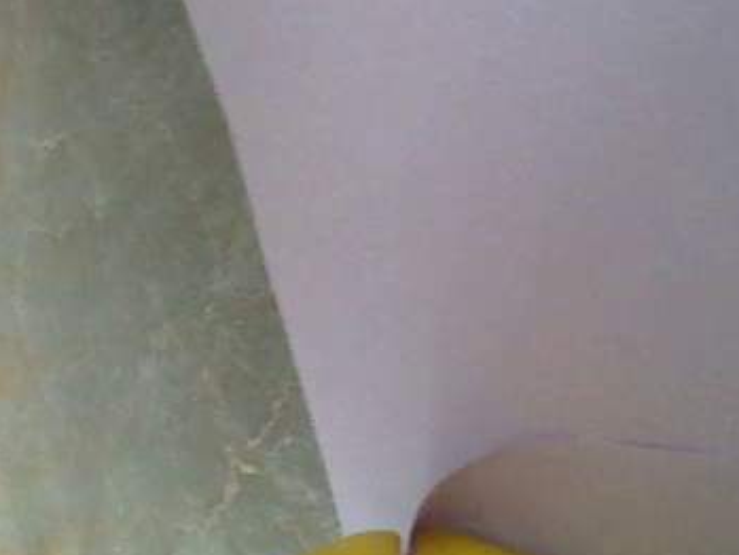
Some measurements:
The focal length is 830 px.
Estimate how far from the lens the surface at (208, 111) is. 12.1 cm
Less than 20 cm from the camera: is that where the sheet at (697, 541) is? Yep
